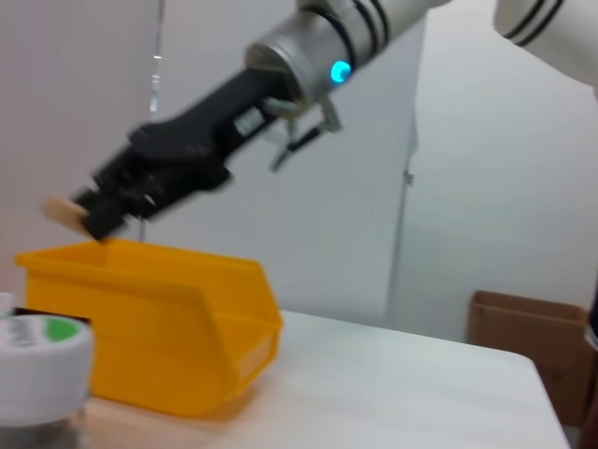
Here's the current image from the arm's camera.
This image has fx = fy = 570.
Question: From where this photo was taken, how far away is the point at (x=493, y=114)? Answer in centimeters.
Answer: About 266.1 centimeters.

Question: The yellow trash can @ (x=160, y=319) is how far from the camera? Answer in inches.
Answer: About 19.0 inches.

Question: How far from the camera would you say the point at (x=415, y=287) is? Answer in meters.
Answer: About 2.856 meters.

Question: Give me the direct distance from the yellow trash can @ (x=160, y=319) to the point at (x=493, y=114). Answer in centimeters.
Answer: About 249.0 centimeters.

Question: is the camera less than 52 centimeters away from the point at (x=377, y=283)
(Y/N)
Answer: N.

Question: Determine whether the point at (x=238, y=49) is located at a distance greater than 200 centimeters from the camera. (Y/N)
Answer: N.

